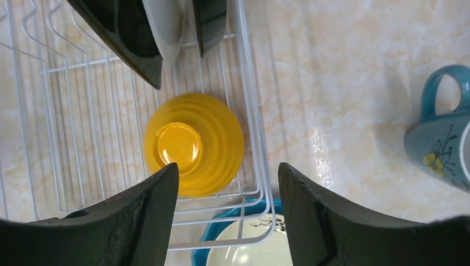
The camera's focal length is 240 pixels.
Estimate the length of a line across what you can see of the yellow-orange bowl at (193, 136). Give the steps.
Real size ≈ 11.3 cm
Edge pixels: (155, 111), (234, 176)
Size in pixels = √((234 − 155)² + (176 − 111)²) = 102 px
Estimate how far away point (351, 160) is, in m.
0.29
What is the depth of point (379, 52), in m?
0.29
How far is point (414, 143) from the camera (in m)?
0.26
